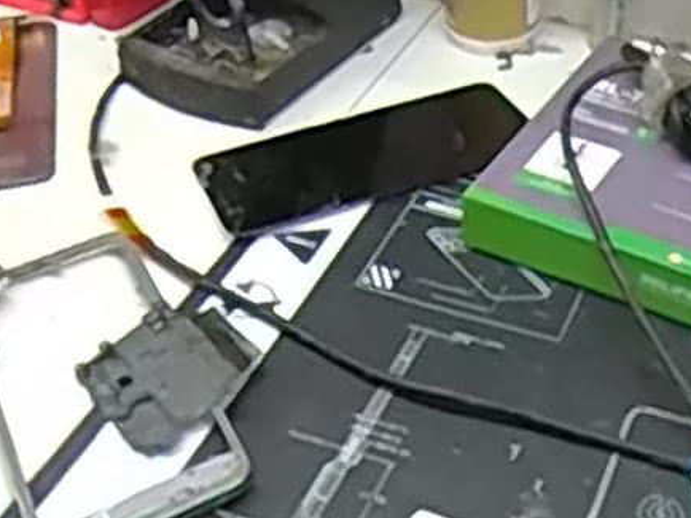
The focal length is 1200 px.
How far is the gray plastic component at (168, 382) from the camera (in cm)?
47.0
